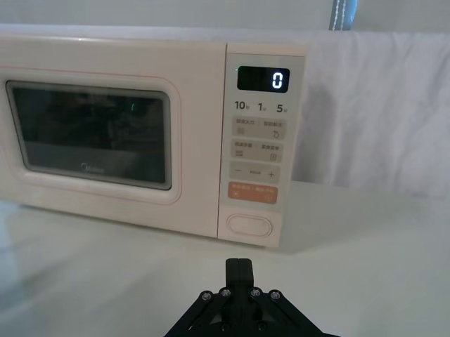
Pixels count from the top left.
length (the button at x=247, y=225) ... 2.3 inches
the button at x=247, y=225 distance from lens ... 13.9 inches
